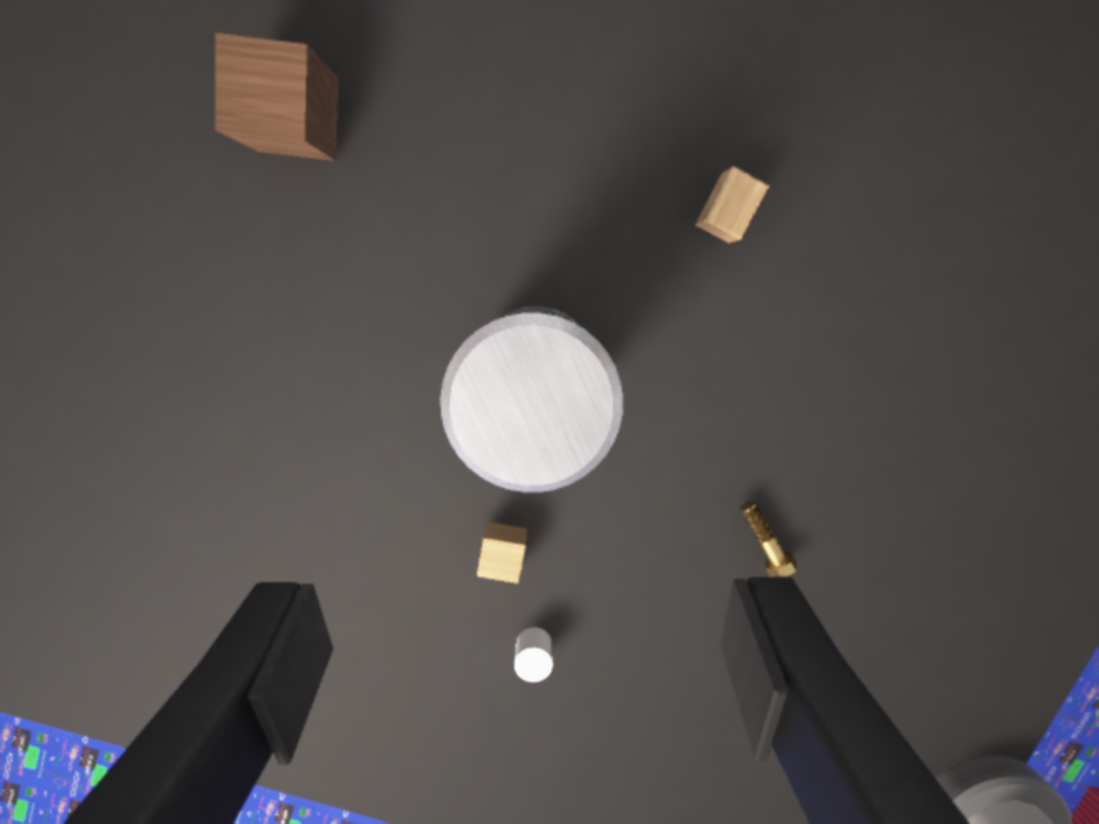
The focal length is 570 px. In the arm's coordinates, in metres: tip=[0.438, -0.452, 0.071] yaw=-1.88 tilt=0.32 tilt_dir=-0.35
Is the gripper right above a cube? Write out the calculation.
Cube: at (502, 551)
Spot straight below the gripper: (533, 469)
Offset right in the picture ≈ -0.021 m
Offset up in the picture ≈ -0.078 m
Picture right, in the arm's axes = (cos(yaw), sin(yaw)) = (cos(-1.88), sin(-1.88)) = (-0.304, -0.953)
Picture up, in the arm's axes = (-sin(yaw), cos(yaw)) = (0.953, -0.304)
Move = offset right × picture right + offset up × picture up = -0.021 × (-0.304, -0.953) + (-0.078) × (0.953, -0.304) = (-0.068, 0.044) m
Goal = tip + move = (0.438, -0.452) + (-0.068, 0.044) = (0.370, -0.408) m
Length of the move = √((-0.068)² + 0.044²) = 0.081 m
Lined up (within 0.02 m)? 0.081 ≥ 0.02, so no
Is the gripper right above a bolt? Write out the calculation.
Bolt: at (768, 543)
Spot straight below the gripper: (533, 469)
Offset right in the picture ≈ 0.132 m
Offset up in the picture ≈ -0.082 m
Picture right, in the arm's axes = (cos(yaw), sin(yaw)) = (cos(-1.88), sin(-1.88)) = (-0.304, -0.953)
Picture up, in the arm's axes = (-sin(yaw), cos(yaw)) = (0.953, -0.304)
Move = offset right × picture right + offset up × picture up = 0.132 × (-0.304, -0.953) + (-0.082) × (0.953, -0.304) = (-0.118, -0.101) m
Goal = tip + move = (0.438, -0.452) + (-0.118, -0.101) = (0.320, -0.553) m
Length of the move = √((-0.118)² + (-0.101)²) = 0.155 m
Lined up (within 0.02 m)? 0.155 ≥ 0.02, so no
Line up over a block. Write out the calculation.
Block: at (732, 205)
Spot straight below the gripper: (533, 469)
Offset right in the picture ≈ 0.100 m
Offset up in the picture ≈ 0.104 m
Picture right, in the arm's axes = (cos(yaw), sin(yaw)) = (cos(-1.88), sin(-1.88)) = (-0.304, -0.953)
Picture up, in the arm's axes = (-sin(yaw), cos(yaw)) = (0.953, -0.304)
Move = offset right × picture right + offset up × picture up = 0.100 × (-0.304, -0.953) + 0.104 × (0.953, -0.304) = (0.069, -0.127) m
Goal = tip + move = (0.438, -0.452) + (0.069, -0.127) = (0.507, -0.579) m
Length of the move = √(0.069² + (-0.127)²) = 0.145 m
Lined up already (within 0.02 m)? 0.145 ≥ 0.02, so no
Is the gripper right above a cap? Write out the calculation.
Cap: at (533, 654)
Spot straight below the gripper: (533, 469)
Offset right in the picture ≈ -0.005 m
Offset up in the picture ≈ -0.144 m
Picture right, in the arm's axes = (cos(yaw), sin(yaw)) = (cos(-1.88), sin(-1.88)) = (-0.304, -0.953)
Picture up, in the arm's axes = (-sin(yaw), cos(yaw)) = (0.953, -0.304)
Move = offset right × picture right + offset up × picture up = -0.005 × (-0.304, -0.953) + (-0.144) × (0.953, -0.304) = (-0.136, 0.049) m
Goal = tip + move = (0.438, -0.452) + (-0.136, 0.049) = (0.302, -0.403) m
Length of the move = √((-0.136)² + 0.049²) = 0.145 m
Lined up (within 0.02 m)? 0.145 ≥ 0.02, so no
